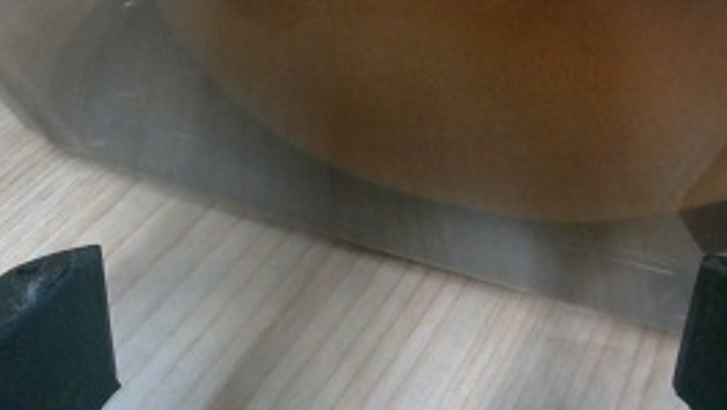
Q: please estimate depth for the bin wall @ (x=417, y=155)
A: about 0.097 metres
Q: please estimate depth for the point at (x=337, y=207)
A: about 0.132 metres
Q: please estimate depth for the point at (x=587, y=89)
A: about 0.078 metres
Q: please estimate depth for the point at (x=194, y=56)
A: about 0.093 metres
